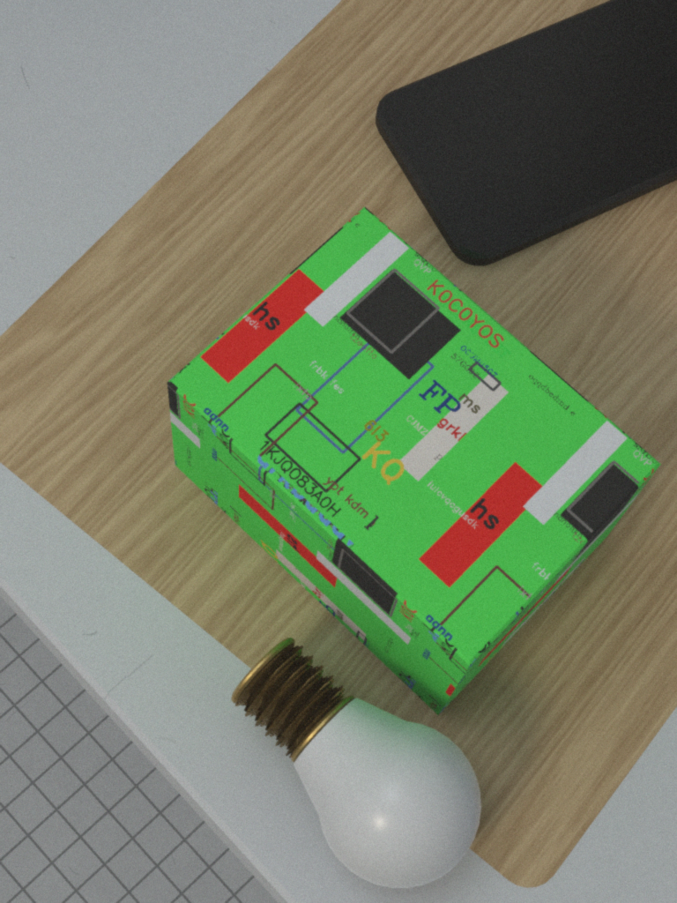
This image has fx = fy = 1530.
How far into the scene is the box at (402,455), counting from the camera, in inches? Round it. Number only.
16
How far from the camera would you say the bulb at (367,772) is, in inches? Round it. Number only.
16
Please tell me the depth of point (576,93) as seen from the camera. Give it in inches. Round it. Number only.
21
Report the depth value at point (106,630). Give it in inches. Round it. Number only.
18
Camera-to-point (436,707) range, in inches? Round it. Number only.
18
